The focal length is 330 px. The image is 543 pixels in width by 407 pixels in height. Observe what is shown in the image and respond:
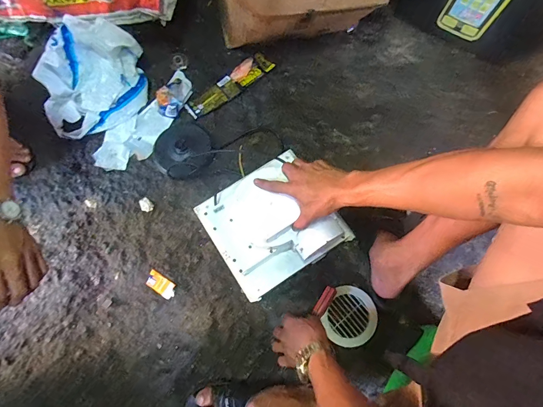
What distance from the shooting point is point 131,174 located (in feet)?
2.703

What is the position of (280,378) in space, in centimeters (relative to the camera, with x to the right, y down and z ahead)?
(1.9, 35.4, 66.9)

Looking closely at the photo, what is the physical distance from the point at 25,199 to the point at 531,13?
1280mm

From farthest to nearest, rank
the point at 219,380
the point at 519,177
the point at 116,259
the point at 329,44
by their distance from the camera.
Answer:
the point at 329,44 > the point at 116,259 > the point at 219,380 > the point at 519,177

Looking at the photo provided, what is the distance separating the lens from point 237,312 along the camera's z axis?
71.5 cm

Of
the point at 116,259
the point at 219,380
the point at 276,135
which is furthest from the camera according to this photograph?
the point at 276,135

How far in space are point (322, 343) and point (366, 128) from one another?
56.5cm

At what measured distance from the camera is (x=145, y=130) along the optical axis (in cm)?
86.1

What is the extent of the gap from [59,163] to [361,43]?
878 mm

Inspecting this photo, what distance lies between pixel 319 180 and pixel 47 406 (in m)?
0.687

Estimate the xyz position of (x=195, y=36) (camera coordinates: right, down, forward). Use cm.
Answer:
(-20.9, -46.1, 91.2)

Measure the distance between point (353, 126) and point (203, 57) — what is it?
18.09 inches

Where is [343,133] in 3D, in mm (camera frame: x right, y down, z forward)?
(186, -183, 861)

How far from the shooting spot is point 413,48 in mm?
951

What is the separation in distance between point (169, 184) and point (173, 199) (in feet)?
0.126

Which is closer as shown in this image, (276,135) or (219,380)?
(219,380)

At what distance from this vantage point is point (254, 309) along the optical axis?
0.715 m

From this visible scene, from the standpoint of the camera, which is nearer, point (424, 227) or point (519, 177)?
point (519, 177)

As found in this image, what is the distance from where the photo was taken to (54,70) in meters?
0.831

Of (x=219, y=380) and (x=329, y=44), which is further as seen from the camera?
(x=329, y=44)

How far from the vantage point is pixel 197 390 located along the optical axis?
65.0cm

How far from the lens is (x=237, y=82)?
901 millimetres

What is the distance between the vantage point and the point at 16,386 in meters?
0.665
